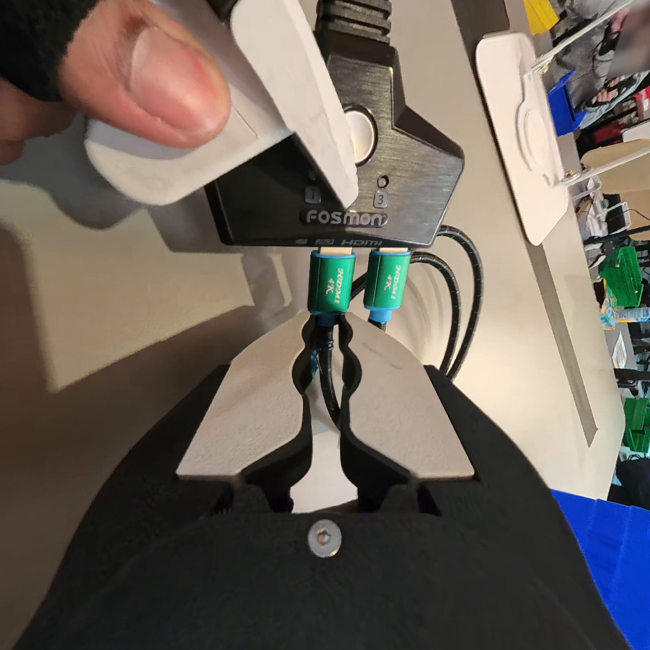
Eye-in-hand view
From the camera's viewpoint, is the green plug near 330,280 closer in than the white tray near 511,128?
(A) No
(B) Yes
(B) Yes
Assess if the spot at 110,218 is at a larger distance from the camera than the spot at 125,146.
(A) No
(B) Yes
(B) Yes
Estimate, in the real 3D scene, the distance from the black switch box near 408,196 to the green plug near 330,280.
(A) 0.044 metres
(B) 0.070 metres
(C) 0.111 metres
(A) 0.044 metres
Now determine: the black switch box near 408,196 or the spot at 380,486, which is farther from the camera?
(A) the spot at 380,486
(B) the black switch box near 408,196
(B) the black switch box near 408,196
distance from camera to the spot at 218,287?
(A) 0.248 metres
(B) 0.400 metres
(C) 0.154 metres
(C) 0.154 metres
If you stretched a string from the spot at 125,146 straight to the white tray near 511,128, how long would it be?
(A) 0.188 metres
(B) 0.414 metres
(B) 0.414 metres
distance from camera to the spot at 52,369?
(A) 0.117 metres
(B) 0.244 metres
(A) 0.117 metres
